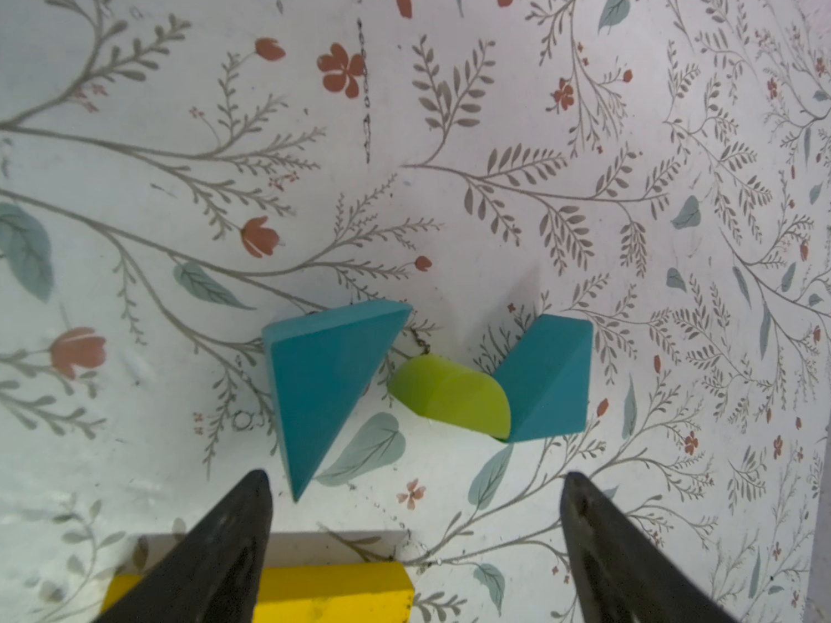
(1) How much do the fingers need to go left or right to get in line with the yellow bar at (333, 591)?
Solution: left by 2.7 centimeters
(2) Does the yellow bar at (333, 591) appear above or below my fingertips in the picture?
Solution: below
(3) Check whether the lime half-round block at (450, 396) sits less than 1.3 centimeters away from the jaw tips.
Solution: no
